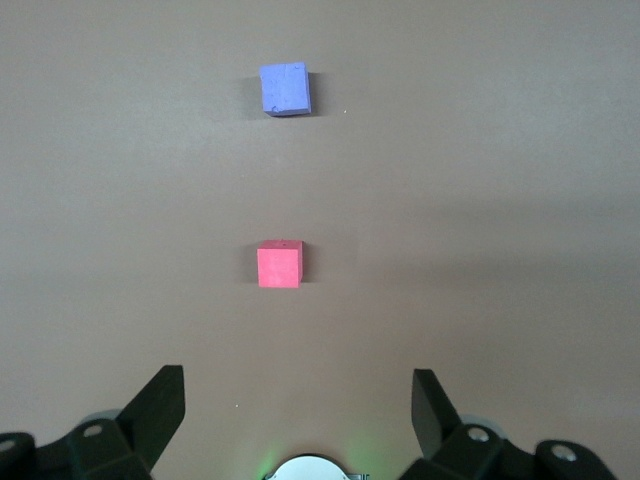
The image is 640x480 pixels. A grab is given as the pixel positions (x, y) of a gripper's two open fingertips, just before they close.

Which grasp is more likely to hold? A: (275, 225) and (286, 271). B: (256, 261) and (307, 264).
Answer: B

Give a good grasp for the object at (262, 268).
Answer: [[255, 261], [307, 262]]

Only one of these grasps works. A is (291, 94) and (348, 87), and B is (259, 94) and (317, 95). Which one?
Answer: B

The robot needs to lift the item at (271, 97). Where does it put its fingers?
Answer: [[259, 93], [317, 88]]

